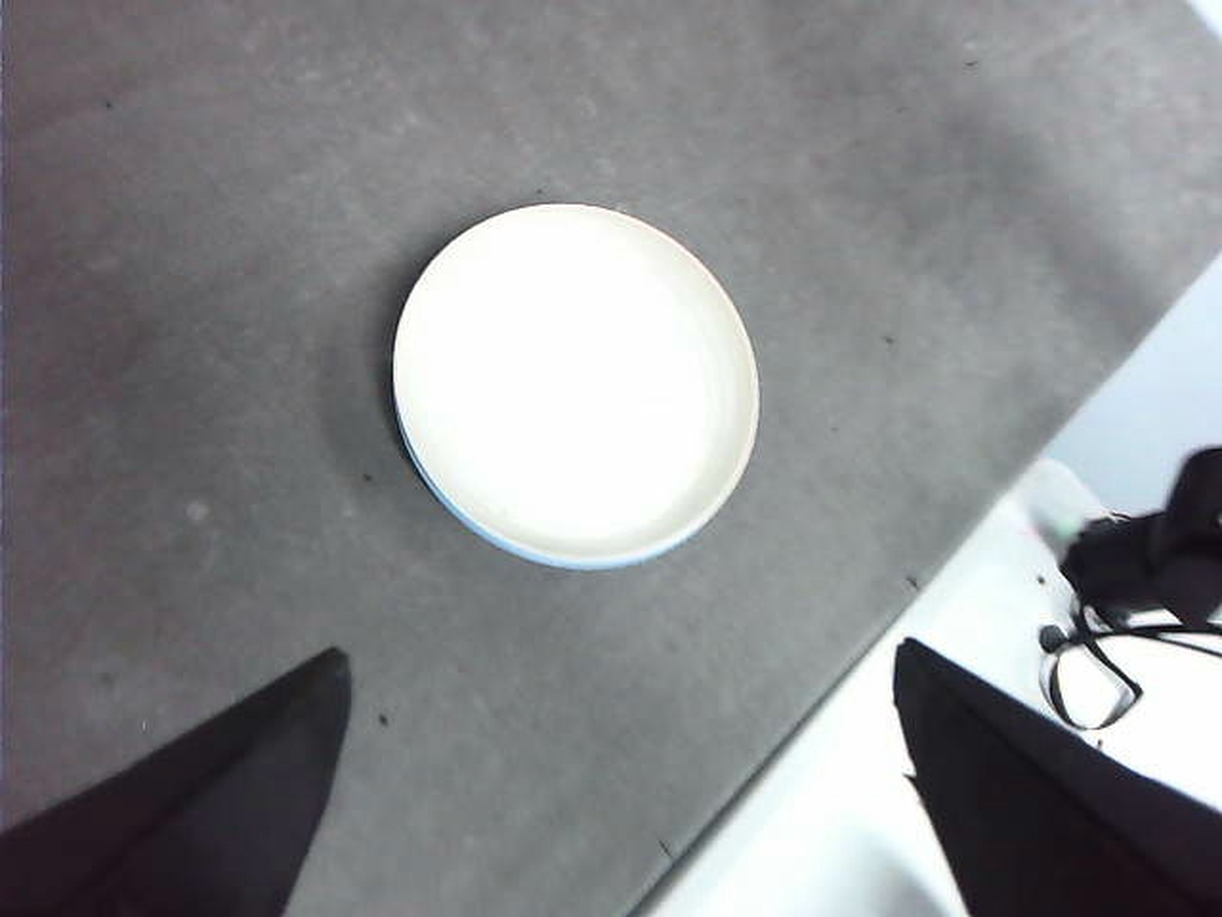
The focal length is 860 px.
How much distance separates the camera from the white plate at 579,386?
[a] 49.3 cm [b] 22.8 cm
[a] 49.3 cm
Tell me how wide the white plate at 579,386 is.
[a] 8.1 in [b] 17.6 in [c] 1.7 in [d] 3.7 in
[a] 8.1 in
